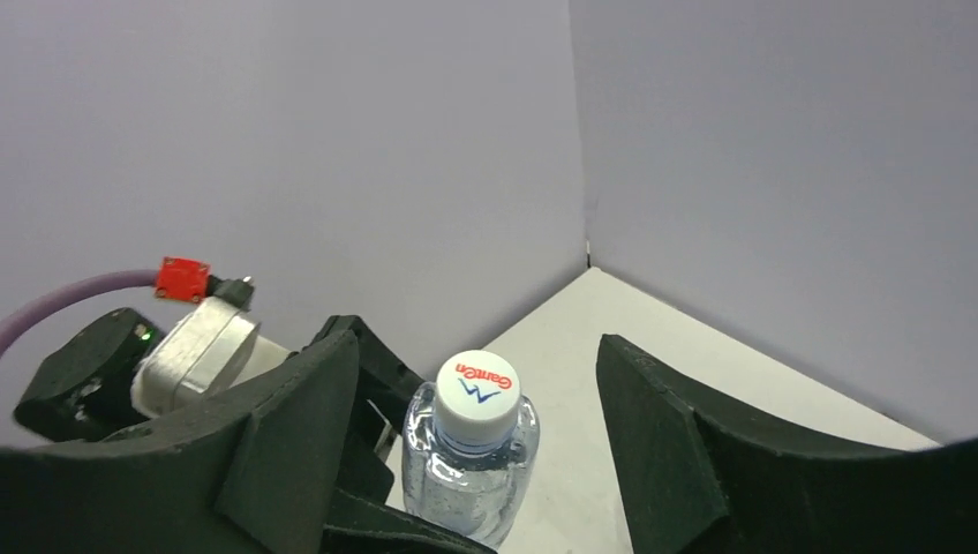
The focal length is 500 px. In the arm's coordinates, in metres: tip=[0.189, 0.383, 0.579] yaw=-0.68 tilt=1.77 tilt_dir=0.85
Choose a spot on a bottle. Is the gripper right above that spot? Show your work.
Bottle: at (469, 435)
Where the gripper would land: (498, 428)
Offset right in the picture ≈ -0.011 m
Offset up in the picture ≈ 0.000 m
Picture right, in the arm's axes = (cos(yaw), sin(yaw)) = (cos(-0.68), sin(-0.68)) = (0.778, -0.629)
Picture up, in the arm's axes = (-sin(yaw), cos(yaw)) = (0.629, 0.778)
Move = offset right × picture right + offset up × picture up = -0.011 × (0.778, -0.629) + 0.000 × (0.629, 0.778) = (-0.009, 0.007) m
Goal = tip + move = (0.189, 0.383) + (-0.009, 0.007) = (0.180, 0.390) m
Distance to move = √((-0.009)² + 0.007²) = 0.011 m
Lined up (within 0.02 m)? 0.011 < 0.02, so yes
